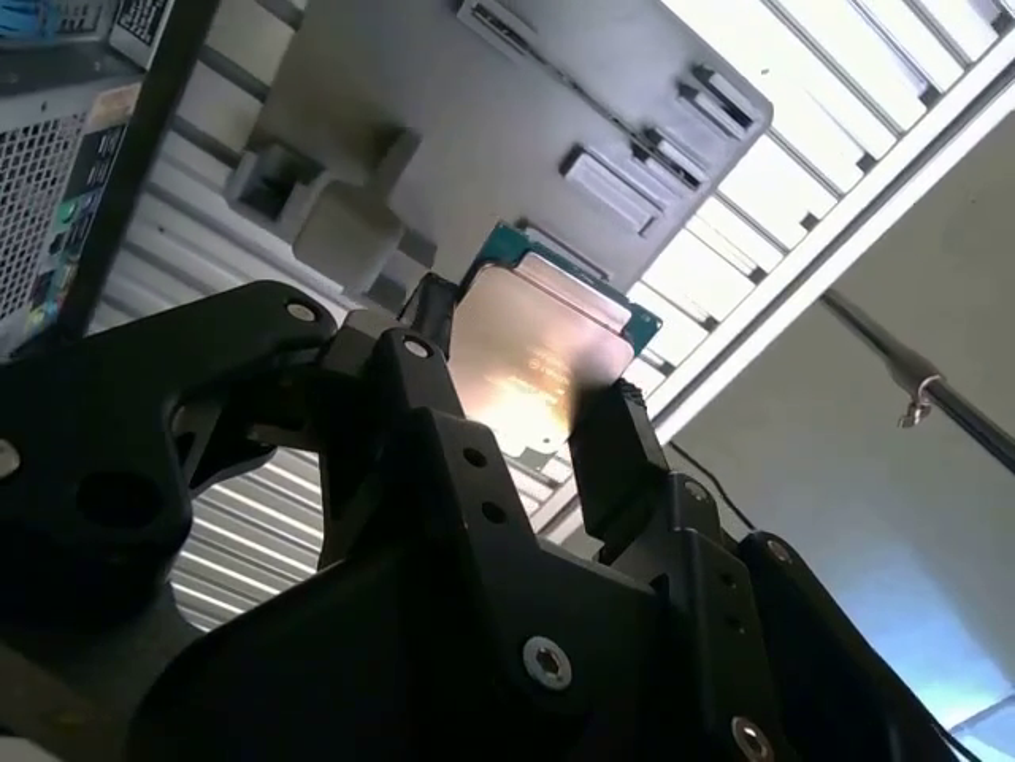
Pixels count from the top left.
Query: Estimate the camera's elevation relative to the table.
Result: The camera is at 13.5 inches.
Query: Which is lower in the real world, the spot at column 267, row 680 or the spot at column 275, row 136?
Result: It's the spot at column 275, row 136.
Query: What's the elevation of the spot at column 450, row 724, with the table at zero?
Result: It's 12.2 inches up.
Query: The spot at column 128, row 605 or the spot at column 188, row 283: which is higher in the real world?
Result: It's the spot at column 128, row 605.
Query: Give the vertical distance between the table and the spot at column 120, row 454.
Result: Its height is 11.4 inches.
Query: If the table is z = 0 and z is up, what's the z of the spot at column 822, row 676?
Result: It's 11.4 inches up.
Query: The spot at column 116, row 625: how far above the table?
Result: It's 12.0 inches up.
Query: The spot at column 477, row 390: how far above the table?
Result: Its height is 8.6 inches.
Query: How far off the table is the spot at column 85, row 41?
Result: Its height is 1.3 inches.
